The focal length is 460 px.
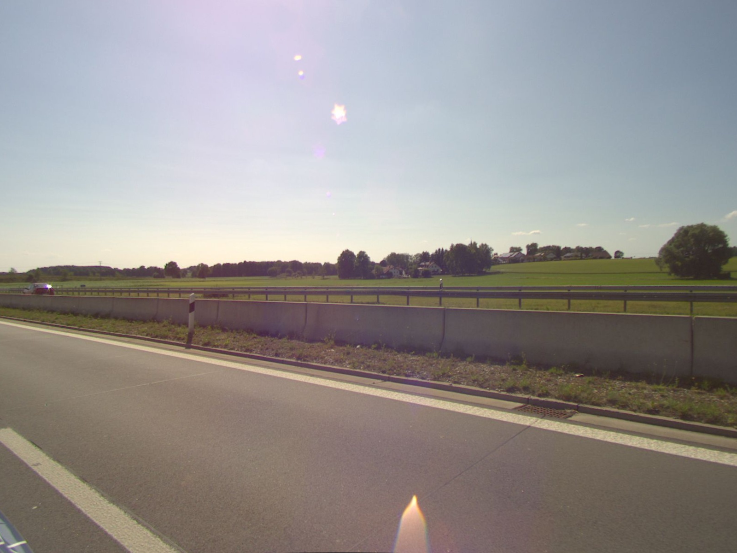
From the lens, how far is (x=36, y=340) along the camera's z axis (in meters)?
12.0

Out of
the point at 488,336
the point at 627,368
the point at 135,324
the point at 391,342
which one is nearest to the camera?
the point at 627,368

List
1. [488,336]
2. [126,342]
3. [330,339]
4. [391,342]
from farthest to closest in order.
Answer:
1. [126,342]
2. [330,339]
3. [391,342]
4. [488,336]

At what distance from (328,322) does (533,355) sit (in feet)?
14.4

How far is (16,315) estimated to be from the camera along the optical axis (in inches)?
845

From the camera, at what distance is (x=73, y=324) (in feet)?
53.5

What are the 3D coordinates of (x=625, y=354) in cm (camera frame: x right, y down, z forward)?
(344, 102, 637)

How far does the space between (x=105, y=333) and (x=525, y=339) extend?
12.5 meters

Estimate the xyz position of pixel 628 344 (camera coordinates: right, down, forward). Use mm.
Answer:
(3505, 891, 6425)

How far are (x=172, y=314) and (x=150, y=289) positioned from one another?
3184cm

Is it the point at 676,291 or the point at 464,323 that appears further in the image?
the point at 676,291

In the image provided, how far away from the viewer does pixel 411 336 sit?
8.48 metres

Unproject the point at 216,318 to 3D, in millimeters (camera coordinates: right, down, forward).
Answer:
(-4172, 1129, 12423)

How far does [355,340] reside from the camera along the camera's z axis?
30.1 ft

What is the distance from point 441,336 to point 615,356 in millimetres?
2698

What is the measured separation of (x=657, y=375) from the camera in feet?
19.7

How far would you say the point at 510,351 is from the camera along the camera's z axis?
7.31 m

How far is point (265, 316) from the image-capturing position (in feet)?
36.7

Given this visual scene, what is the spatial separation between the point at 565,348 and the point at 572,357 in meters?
0.19

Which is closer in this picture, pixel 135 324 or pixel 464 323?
pixel 464 323

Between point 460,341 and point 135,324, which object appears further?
point 135,324

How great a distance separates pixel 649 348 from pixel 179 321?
11.9 m

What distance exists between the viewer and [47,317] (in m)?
19.3
